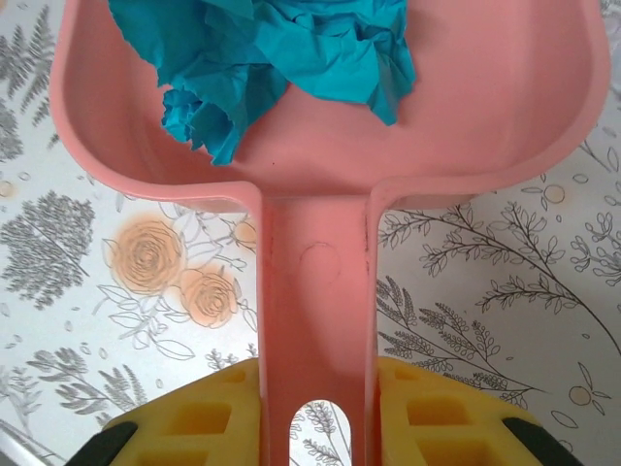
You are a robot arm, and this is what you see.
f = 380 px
The direct distance between the point at (123,404) and the pink dustpan at pixel (485,107) works out to 20.6 cm.
Measured in 3D, the distance from the point at (412,17) to the crumpled teal wad at pixel (281,49) is 4.7 cm.
The front-to-back separation from the crumpled teal wad at pixel (281,49) back to the point at (91,272) is 9.5 cm.
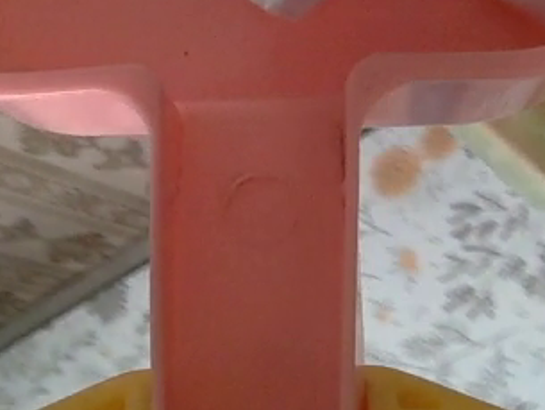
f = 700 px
The direct distance between the point at (281,59) and the point at (419,299) works out to 39.3 cm.
Measured in 3D, the distance from the point at (524,147) to the point at (34,401) is 64.5 cm.
The front-to-back separation from the point at (419,299) back to the point at (34,401) is 20.8 cm.
